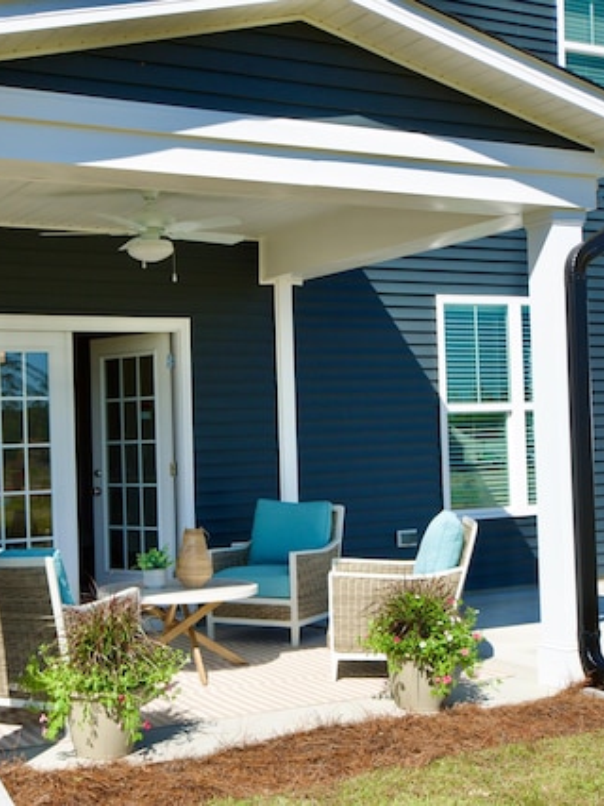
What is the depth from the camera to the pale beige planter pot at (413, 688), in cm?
505.1
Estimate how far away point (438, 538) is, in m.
5.727
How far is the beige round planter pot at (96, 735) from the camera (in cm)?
443.0
